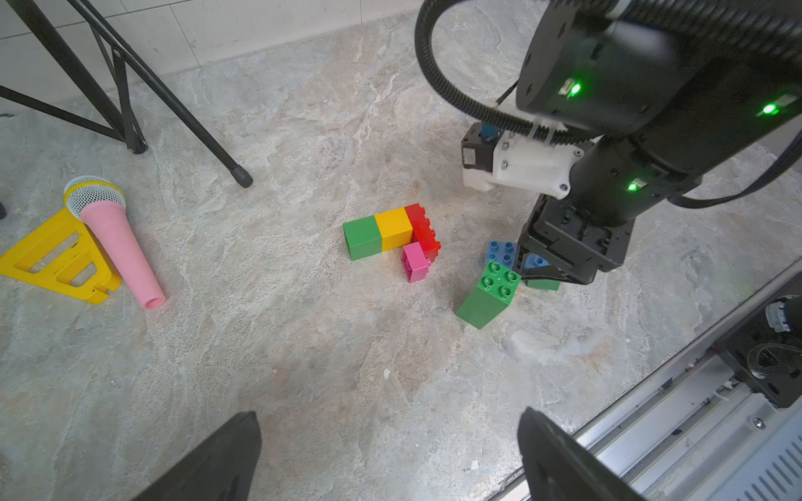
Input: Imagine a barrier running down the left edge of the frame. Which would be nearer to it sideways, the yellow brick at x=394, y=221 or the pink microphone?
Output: the pink microphone
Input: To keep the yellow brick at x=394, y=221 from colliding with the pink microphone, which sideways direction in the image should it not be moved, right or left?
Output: left
